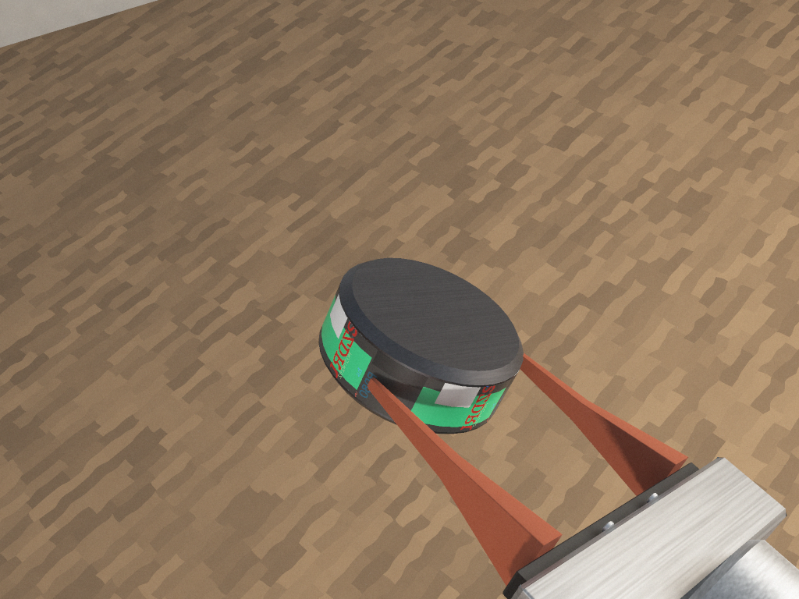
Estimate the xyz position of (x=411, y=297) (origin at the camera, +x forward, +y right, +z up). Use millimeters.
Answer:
(394, 5, 1)

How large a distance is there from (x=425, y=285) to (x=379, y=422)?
4.793 feet

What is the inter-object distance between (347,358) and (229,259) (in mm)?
1866

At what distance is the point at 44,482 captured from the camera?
184.1cm

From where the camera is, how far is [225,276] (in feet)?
7.082

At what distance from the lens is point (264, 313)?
2070 millimetres

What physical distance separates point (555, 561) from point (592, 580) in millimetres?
15

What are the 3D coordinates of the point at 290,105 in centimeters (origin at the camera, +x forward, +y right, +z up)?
(256.3, -30.3, 53.9)

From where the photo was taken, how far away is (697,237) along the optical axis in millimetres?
2074

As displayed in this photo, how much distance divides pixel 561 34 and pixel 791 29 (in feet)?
2.047

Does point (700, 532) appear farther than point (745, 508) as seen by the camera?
No

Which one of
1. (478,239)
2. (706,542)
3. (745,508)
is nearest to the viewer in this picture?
(706,542)

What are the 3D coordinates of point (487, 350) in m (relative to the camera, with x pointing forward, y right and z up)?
(0.382, 0.036, -0.021)

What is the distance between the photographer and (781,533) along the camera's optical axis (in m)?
1.602

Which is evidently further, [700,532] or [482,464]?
[482,464]

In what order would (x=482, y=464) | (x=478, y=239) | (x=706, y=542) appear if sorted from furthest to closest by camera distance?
(x=478, y=239)
(x=482, y=464)
(x=706, y=542)

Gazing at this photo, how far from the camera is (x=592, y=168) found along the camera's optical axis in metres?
2.259

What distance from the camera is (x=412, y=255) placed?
2136 millimetres

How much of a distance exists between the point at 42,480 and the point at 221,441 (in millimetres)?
365

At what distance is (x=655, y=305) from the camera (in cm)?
196.1

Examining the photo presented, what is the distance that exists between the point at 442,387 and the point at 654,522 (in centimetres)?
9.3

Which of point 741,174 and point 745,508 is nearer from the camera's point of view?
point 745,508

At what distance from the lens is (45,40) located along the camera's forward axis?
293.1 centimetres
